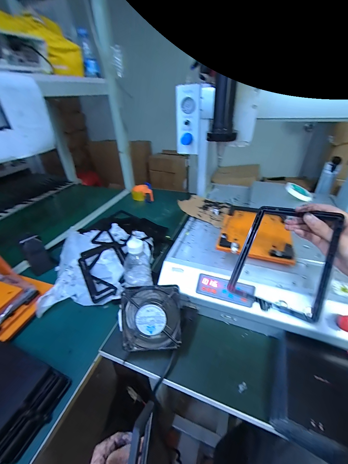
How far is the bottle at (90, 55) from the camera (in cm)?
82.4
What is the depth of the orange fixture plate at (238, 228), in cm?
47.4
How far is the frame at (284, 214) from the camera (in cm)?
29.6
